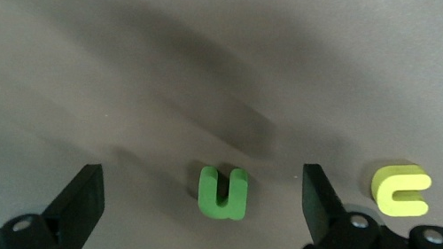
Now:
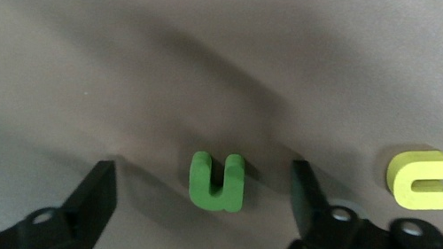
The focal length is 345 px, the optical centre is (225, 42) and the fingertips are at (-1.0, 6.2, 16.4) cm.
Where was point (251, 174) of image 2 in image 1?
[252, 185]
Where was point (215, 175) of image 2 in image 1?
[221, 188]
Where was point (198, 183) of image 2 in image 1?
[206, 194]
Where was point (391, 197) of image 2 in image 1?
[374, 205]
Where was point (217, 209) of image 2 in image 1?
[223, 217]
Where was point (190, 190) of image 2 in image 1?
[199, 199]
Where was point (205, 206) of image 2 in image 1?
[213, 214]
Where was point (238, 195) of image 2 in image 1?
[242, 205]
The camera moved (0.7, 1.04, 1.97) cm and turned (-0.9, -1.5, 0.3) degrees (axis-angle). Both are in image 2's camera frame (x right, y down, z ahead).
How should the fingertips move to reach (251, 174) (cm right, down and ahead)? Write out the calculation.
Same point in image 1: (252, 185)
Lens distortion: small
With the camera's turn undone = (252, 185) rotated by (0.9, 1.5, -0.3) degrees = (262, 179)
Parallax in x = 262 − 251 = 11 px
Pixels from centre = 262 − 225 = 37 px
Depth = (focal length × move right − pixels from centre × move ahead) / parallax = (345 × 0.7 − 37 × 1.97) / 11 = (241.5 − 72.89) / 11 = 168.61 / 11 = 15.3 cm
Right of the camera = (x − centre x) × depth / focal length = (251 − 225) × 15.3 / 345 = 1.2 cm
Down from the camera = (y − centre y) × depth / focal length = (174 − 42) × 15.3 / 345 = 5.9 cm
From the fingertips = (right, down, depth) − fingertips = (1.2, 5.9, 15.3) − (-1.0, 6.2, 16.4) = (2.2, -0.3, -1.1) cm
Would the fingertips close on that exact spot? maybe
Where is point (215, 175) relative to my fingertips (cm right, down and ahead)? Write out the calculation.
Same point in image 1: (221, 188)
Lens distortion: small
With the camera's turn undone = (221, 188) rotated by (0.9, 1.5, -0.3) degrees = (231, 182)
Parallax in x = 231 − 215 = 16 px
Pixels from centre = 231 − 225 = 6 px
Depth = (focal length × move right − pixels from centre × move ahead) / parallax = (345 × 0.7 − 6 × 1.97) / 16 = (241.5 − 11.82) / 16 = 229.68 / 16 = 14.4 cm
Right of the camera = (x − centre x) × depth / focal length = (215 − 225) × 14.4 / 345 = -0.4 cm
Down from the camera = (y − centre y) × depth / focal length = (175 − 42) × 14.4 / 345 = 5.6 cm
From the fingertips = (right, down, depth) − fingertips = (-0.4, 5.6, 14.4) − (-1.0, 6.2, 16.4) = (0.6, -0.6, -2.0) cm
Would the fingertips close on that exact spot? yes
